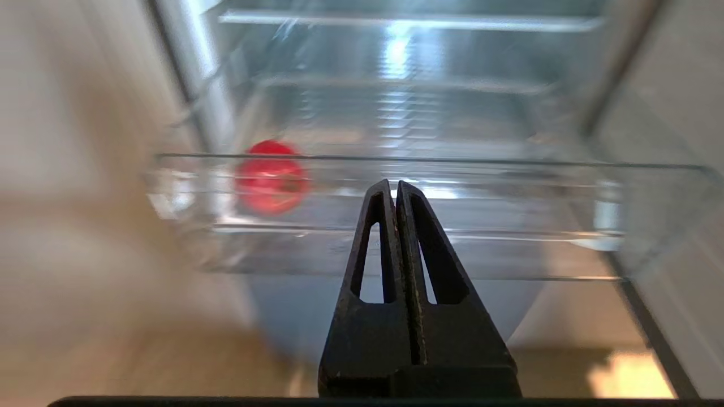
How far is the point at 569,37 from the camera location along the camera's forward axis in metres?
0.490

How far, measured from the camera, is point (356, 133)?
1.879ft

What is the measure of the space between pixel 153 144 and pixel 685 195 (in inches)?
27.83

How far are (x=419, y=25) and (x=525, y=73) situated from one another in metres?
0.196

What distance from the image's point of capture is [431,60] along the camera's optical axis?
0.531 meters

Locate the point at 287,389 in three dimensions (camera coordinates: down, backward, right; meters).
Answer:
(0.533, -1.035, -0.215)

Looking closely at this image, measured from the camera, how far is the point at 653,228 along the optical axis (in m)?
0.368

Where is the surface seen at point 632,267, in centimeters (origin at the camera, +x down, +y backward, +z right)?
(7.1, -39.7, 29.9)

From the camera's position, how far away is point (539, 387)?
1106 millimetres

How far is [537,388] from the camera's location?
3.629 ft

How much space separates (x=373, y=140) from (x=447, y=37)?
18.0 centimetres

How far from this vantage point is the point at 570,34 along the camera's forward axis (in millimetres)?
485

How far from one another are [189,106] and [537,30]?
20.29 inches

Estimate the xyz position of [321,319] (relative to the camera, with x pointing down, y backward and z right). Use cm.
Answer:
(27.0, -84.7, -9.5)

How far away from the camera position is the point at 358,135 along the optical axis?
0.573 m

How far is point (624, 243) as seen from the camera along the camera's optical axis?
40.1cm
